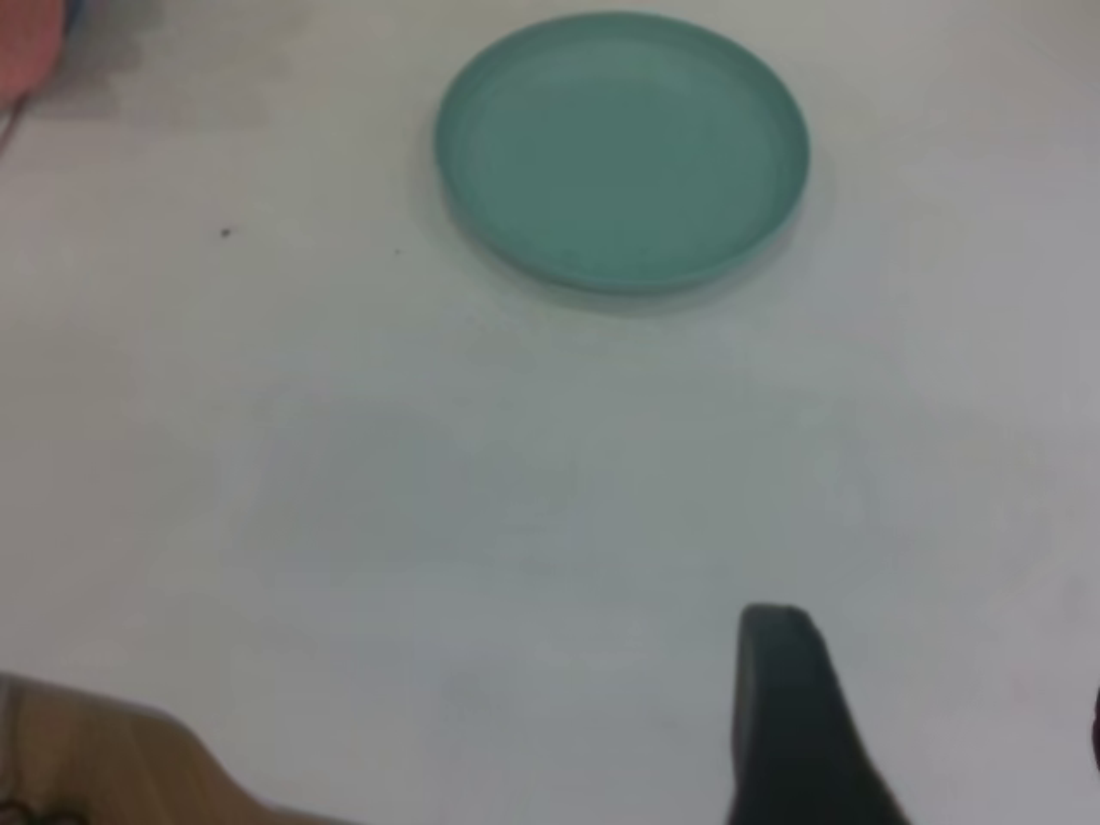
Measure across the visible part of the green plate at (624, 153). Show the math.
Physical size ≈ 20.2 cm
Edges: (437, 152), (808, 152)
Size in the image = 808 - 437 = 371 px
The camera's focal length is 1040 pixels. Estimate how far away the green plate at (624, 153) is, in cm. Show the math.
Distance = focal length * physical size / size in the image = 1040 * 20.2 / 371 = 56.6 cm
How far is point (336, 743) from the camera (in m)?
0.424
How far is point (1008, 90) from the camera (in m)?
0.616
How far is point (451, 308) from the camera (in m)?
0.536
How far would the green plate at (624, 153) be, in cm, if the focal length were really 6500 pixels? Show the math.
Distance = focal length * physical size / size in the image = 6500 * 20.2 / 371 = 353.9 cm
